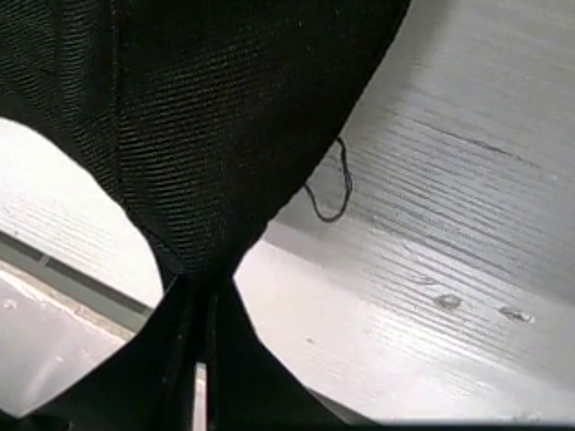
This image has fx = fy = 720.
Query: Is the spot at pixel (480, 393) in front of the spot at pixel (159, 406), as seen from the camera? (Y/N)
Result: N
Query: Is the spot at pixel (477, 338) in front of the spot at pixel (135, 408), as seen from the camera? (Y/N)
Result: N
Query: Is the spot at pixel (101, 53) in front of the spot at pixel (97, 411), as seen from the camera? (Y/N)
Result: N
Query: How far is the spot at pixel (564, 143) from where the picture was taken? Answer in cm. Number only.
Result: 12.0
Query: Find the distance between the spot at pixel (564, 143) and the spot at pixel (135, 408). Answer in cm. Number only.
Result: 8.1
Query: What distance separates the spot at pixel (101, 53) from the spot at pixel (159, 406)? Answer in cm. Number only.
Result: 6.7
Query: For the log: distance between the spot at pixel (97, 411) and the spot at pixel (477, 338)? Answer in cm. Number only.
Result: 12.4
